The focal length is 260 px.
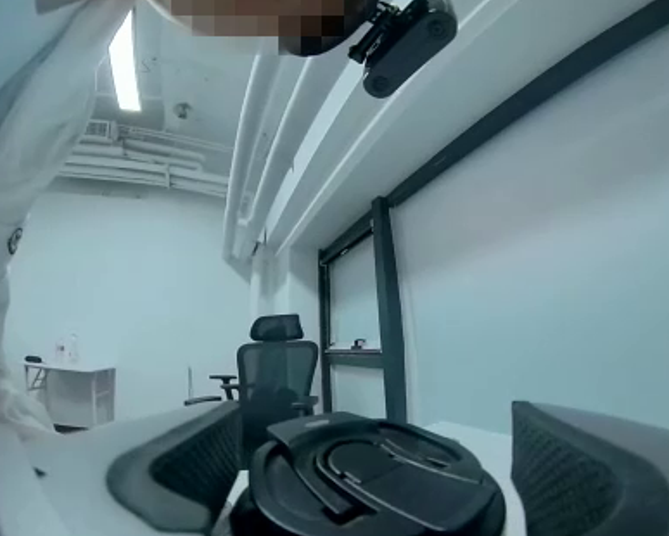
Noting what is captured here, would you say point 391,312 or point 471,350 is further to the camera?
point 391,312

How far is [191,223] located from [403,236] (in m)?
2.70

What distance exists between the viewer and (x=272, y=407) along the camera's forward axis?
4.618 ft

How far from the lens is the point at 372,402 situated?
146.3cm

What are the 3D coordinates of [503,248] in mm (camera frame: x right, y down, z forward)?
(616, -79, 842)

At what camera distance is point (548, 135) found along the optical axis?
683 mm

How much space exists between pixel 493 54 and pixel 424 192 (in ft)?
2.35

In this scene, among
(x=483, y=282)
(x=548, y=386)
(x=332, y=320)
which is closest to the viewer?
(x=548, y=386)

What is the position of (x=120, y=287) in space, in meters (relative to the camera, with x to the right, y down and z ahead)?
(-2.389, 0.193, 2.531)

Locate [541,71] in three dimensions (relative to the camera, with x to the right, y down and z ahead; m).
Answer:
(0.702, -0.710, 0.633)

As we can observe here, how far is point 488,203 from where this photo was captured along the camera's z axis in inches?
36.06

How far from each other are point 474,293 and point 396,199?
0.72 metres

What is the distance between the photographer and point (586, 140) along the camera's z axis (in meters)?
0.56

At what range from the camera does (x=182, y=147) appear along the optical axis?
262.6cm

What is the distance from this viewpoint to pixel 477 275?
3.076 ft

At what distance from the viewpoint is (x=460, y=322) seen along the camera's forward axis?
98.9 centimetres

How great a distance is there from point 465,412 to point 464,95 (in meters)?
1.24

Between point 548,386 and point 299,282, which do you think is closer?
point 548,386

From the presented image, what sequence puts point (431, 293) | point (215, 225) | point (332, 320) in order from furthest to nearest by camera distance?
point (215, 225) → point (332, 320) → point (431, 293)

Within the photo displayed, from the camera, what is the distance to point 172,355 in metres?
2.59

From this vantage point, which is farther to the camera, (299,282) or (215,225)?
(215,225)

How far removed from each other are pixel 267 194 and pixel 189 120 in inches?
59.22

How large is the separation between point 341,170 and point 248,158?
0.55m
